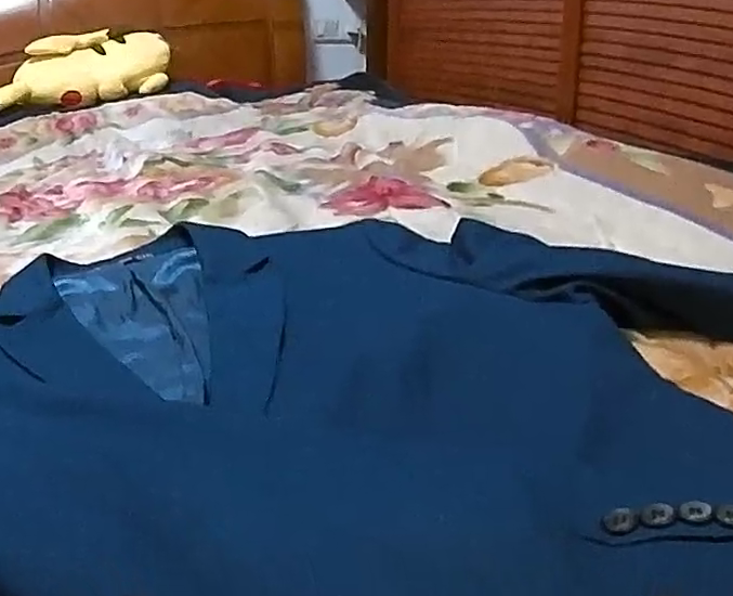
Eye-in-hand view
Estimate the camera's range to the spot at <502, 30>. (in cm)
118.4cm.
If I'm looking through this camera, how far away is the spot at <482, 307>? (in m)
0.389m.
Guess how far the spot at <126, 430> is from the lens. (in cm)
27.5cm.
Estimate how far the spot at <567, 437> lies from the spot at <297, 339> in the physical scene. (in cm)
16.3cm.
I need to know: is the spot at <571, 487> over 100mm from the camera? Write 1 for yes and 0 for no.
1
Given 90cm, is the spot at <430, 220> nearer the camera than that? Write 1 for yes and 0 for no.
1
